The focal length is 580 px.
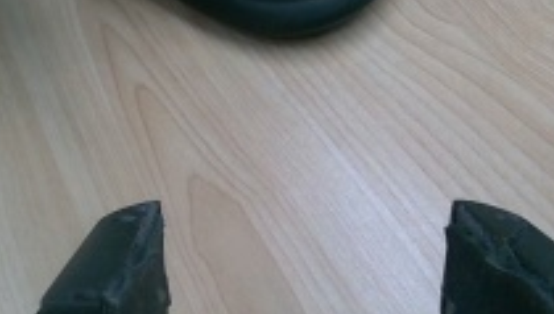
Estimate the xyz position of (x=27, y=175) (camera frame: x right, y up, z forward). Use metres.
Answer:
(-0.105, -0.008, 0.239)

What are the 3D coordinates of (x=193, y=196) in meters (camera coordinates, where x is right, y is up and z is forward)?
(-0.032, -0.016, 0.222)

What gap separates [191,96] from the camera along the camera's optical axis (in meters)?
0.253

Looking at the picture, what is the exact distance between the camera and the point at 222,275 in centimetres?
20.0

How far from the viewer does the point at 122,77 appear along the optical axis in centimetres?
26.6

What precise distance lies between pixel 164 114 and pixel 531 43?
0.510ft

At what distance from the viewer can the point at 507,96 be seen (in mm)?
230

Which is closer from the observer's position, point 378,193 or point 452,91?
point 378,193

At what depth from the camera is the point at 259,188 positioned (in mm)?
220

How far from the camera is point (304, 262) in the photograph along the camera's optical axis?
0.199 m

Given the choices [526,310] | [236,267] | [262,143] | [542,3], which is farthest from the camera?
[542,3]

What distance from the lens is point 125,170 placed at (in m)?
0.234

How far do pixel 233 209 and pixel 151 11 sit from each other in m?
0.126

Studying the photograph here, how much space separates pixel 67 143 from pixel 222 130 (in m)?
0.069

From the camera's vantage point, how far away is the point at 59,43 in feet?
0.939

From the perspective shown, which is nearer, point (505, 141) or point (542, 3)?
point (505, 141)

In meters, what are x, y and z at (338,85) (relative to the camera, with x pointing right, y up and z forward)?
(0.026, 0.029, 0.245)

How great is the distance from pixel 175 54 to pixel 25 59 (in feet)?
0.254

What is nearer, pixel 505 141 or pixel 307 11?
pixel 505 141

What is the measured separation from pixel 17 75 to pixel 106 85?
50 millimetres

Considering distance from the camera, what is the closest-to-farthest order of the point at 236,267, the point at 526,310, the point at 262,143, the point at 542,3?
the point at 526,310 < the point at 236,267 < the point at 262,143 < the point at 542,3

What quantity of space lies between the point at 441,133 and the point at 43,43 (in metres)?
0.196

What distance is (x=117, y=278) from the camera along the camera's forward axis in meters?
0.072
